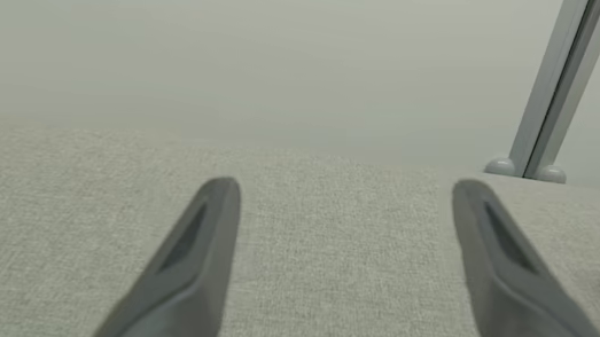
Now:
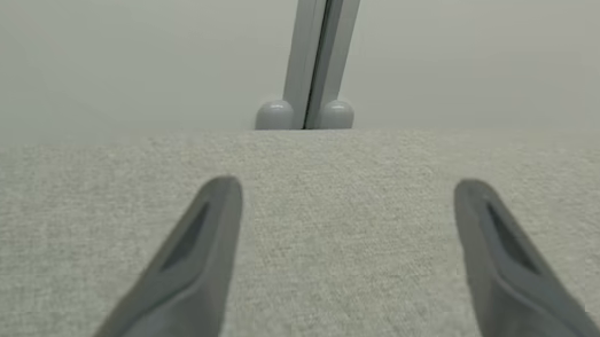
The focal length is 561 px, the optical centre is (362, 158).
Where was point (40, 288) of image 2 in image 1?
[421, 231]
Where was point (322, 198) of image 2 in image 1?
[559, 219]
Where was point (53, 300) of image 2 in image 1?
[428, 237]
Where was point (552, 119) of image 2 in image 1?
out of view
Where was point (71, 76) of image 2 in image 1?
[365, 120]
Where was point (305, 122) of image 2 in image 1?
[523, 177]
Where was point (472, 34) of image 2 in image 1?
out of view
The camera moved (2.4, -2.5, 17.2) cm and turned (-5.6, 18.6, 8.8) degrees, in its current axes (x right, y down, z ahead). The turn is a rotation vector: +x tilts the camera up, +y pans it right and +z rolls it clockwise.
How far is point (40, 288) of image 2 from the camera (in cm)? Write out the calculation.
Same point in image 1: (421, 231)
Lens distortion: small
Corrected for the turn = (421, 231) rotated by (5.6, -18.6, -8.8) degrees = (244, 180)
Parallax in x = 244 − 40 = 204 px
Pixels from centre = 244 − 362 = -118 px
Depth = (focal length × move right − pixels from centre × move ahead) / parallax = (561 × 2.4 − (-118) × 17.2) / 204 = (1346.4 − (-2029.6)) / 204 = 3376 / 204 = 16.5 cm
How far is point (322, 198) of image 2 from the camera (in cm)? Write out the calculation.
Same point in image 1: (559, 219)
Lens distortion: small
Corrected for the turn = (559, 219) rotated by (5.6, -18.6, -8.8) degrees = (372, 146)
Parallax in y = 146 − 198 = -52 px
Pixels from centre = 146 − 158 = -12 px
Depth = (focal length × move down − pixels from centre × move ahead) / parallax = (561 × (-2.5) − (-12) × 17.2) / (-52) = (-1402.5 − (-206.4)) / (-52) = -1196.1 / (-52) = 23.0 cm
